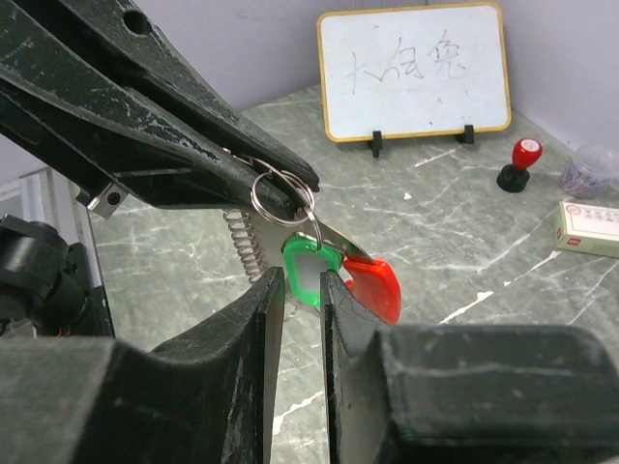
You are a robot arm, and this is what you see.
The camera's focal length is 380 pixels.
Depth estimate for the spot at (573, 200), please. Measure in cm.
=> 54.4 cm or so.
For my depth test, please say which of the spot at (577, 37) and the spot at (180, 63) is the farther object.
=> The farther one is the spot at (577, 37).
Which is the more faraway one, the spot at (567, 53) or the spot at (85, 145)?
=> The spot at (567, 53), I'd say.
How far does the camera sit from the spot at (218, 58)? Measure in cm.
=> It's about 63.7 cm away.
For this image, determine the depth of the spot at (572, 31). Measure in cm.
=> About 54.7 cm.
